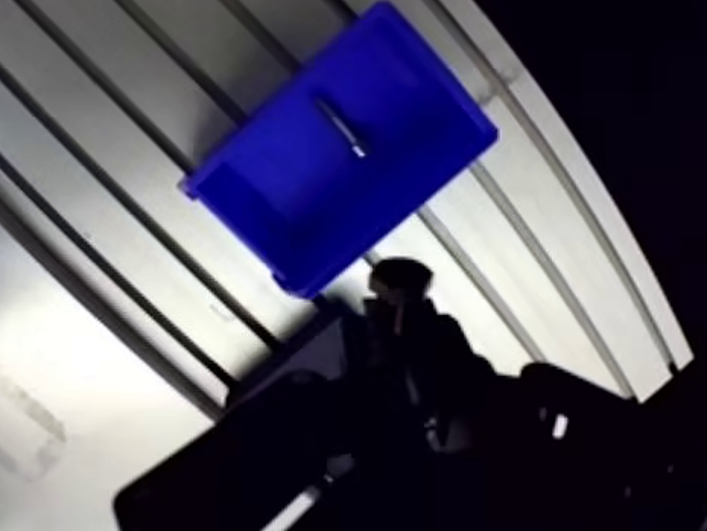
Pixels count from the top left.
Relative to the camera, the bin sits at a depth of 15 in.
The bin is roughly 4 in across.
